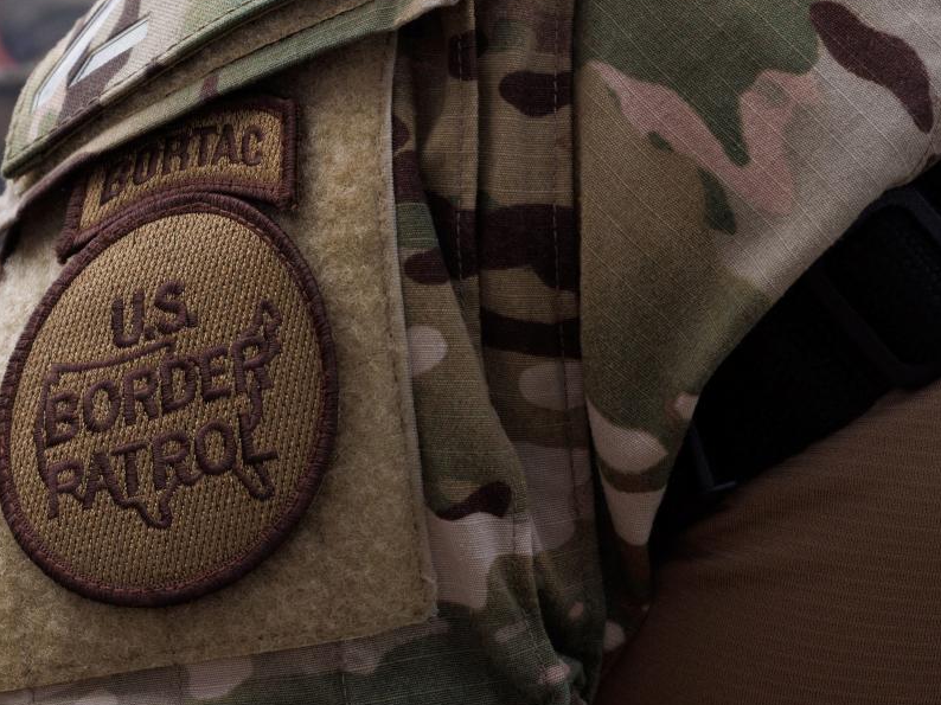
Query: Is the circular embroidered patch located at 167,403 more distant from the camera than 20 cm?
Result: yes
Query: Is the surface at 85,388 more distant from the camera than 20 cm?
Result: yes
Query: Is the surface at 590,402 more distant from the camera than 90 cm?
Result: no
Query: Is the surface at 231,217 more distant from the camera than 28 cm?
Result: yes
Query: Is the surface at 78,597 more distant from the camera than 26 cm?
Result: yes
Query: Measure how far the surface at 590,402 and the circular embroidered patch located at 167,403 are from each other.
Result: 0.092 m
